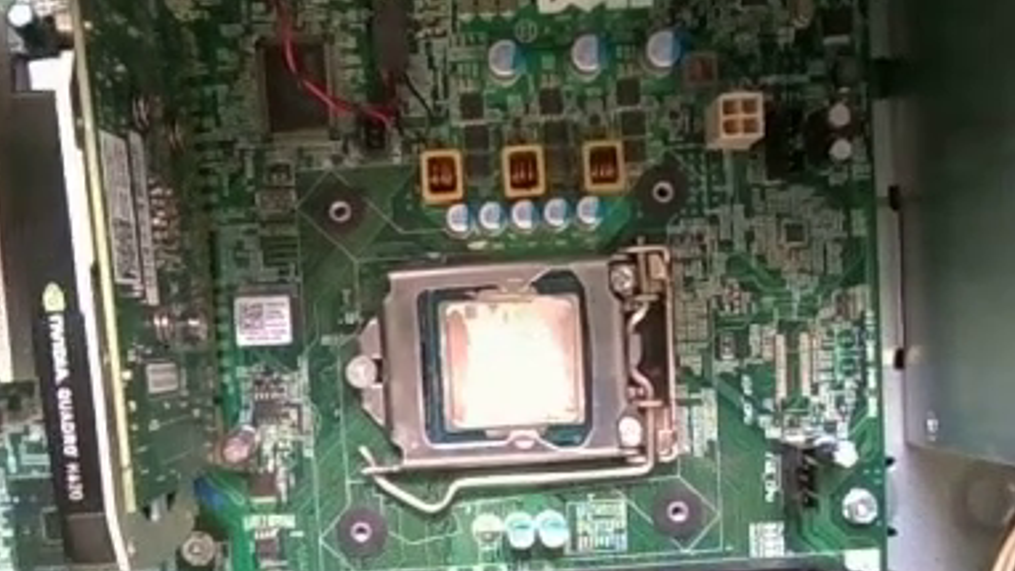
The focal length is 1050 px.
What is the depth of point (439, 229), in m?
0.243
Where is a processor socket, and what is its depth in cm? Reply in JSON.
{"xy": [527, 367], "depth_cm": 24.2}
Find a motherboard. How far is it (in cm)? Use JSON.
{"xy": [338, 243], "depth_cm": 24.5}
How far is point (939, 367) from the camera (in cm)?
23.8
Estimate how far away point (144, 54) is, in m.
0.203
